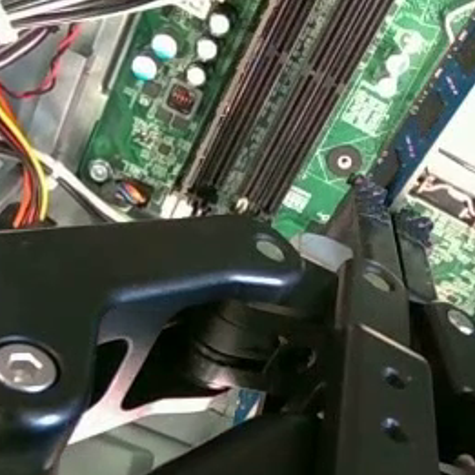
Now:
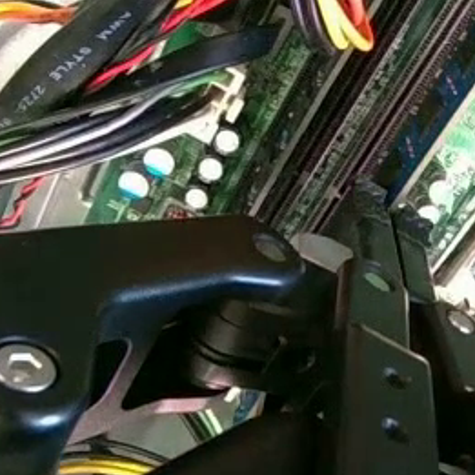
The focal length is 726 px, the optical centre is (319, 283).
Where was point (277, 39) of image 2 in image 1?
out of view
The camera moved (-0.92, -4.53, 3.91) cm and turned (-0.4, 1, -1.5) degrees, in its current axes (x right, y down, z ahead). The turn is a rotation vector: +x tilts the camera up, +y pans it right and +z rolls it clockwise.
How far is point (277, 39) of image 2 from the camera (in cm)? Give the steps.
In image 1: out of view, so can't triangulate
Estimated depth ≈ 15.1 cm
